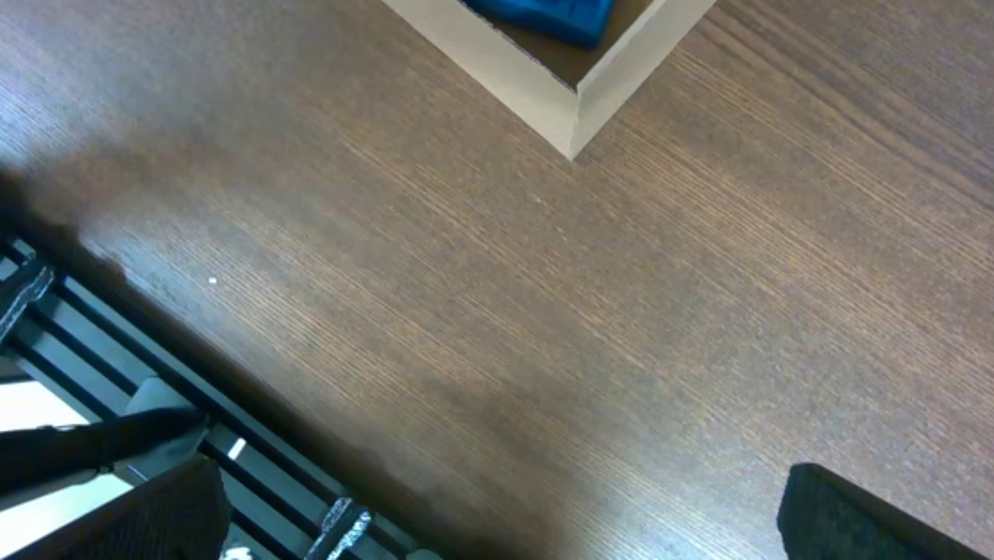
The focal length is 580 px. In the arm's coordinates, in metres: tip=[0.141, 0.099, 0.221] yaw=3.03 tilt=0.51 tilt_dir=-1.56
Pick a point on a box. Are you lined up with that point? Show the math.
Box: pixel (560, 84)
Where the gripper would land: (535, 366)
Error right in the picture ≈ 0.012 m
Error up in the picture ≈ 0.124 m
Picture right, in the arm's axes = (cos(yaw), sin(yaw)) = (cos(3.03), sin(3.03)) = (-0.994, 0.111)
Picture up, in the arm's axes = (-sin(yaw), cos(yaw)) = (-0.111, -0.994)
Move = error right · picture right + error up · picture up = 0.012 · (-0.994, 0.111) + 0.124 · (-0.111, -0.994) = (-0.026, -0.122) m
New position = tip + move = (0.141, 0.099) + (-0.026, -0.122) = (0.115, -0.023) m
Distance to move = √((-0.026)² + (-0.122)²) = 0.125 m
Lined up (within 0.02 m)? 0.125 ≥ 0.02, so no
